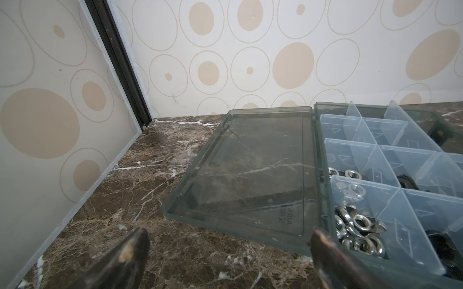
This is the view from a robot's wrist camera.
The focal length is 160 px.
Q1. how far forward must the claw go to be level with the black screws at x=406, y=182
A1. 10.0 centimeters

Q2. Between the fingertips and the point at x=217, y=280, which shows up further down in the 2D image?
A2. The point at x=217, y=280

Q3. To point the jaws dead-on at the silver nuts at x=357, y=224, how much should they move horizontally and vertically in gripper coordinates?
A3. Right: 15.2 centimeters, then down: 7.9 centimeters

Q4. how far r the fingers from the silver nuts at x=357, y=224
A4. 18.4 centimeters

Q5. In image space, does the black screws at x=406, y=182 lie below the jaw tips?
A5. No

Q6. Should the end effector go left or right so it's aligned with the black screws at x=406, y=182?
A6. Right

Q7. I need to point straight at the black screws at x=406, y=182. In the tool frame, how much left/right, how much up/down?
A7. Right: 22.6 centimeters, then down: 4.7 centimeters

